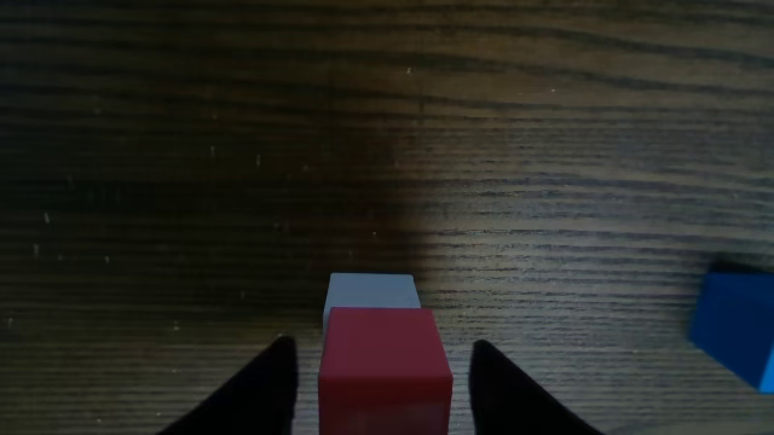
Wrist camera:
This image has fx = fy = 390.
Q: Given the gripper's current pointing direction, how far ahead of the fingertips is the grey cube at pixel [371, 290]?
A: 2.1 centimeters
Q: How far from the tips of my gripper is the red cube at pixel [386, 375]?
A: 2.2 centimeters
